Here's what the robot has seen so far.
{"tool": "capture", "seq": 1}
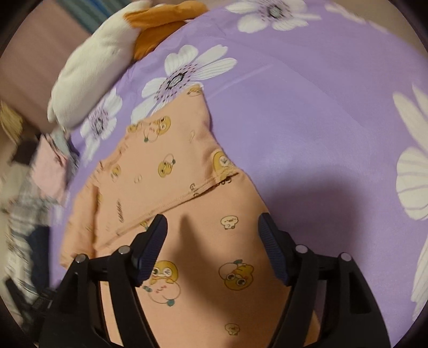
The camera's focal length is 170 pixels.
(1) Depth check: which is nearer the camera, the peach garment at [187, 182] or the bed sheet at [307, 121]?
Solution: The bed sheet is nearer.
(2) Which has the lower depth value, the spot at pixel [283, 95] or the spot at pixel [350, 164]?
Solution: It's the spot at pixel [350, 164].
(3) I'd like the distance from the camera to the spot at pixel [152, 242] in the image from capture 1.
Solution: Maybe 0.085 meters.
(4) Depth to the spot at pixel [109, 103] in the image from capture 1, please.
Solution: Estimated at 0.367 meters.
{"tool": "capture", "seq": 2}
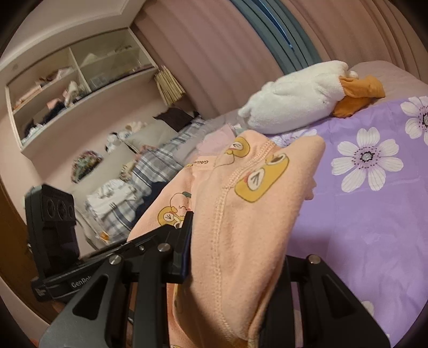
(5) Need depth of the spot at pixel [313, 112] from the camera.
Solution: Its depth is about 0.462 meters.
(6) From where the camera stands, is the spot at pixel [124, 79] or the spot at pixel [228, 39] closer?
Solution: It looks like the spot at pixel [228, 39] is nearer.
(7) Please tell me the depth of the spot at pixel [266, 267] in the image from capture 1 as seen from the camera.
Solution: Looks like 0.092 meters.
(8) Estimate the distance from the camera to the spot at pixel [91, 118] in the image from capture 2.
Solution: It's 1.202 meters away.
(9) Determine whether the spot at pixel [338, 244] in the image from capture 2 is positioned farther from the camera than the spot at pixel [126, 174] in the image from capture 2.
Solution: no
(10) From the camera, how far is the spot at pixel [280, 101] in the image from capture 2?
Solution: That's 0.517 meters.
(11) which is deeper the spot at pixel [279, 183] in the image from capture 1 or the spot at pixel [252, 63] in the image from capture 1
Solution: The spot at pixel [252, 63] in the image from capture 1 is farther.
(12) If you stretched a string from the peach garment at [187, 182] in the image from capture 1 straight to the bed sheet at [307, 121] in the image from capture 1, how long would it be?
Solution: It's about 0.124 meters.
